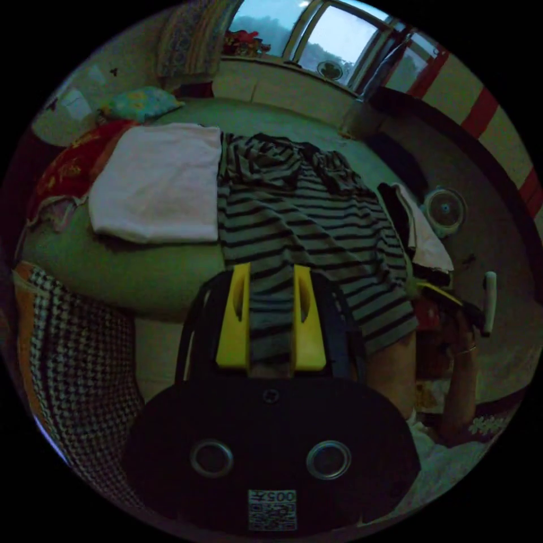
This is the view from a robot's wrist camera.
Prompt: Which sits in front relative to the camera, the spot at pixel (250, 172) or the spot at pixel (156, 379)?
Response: the spot at pixel (250, 172)

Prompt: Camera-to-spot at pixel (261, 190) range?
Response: approx. 53.0 centimeters

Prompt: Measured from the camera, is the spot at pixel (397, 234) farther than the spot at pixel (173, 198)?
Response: yes

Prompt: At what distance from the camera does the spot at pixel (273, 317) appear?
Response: approx. 35.1 centimeters

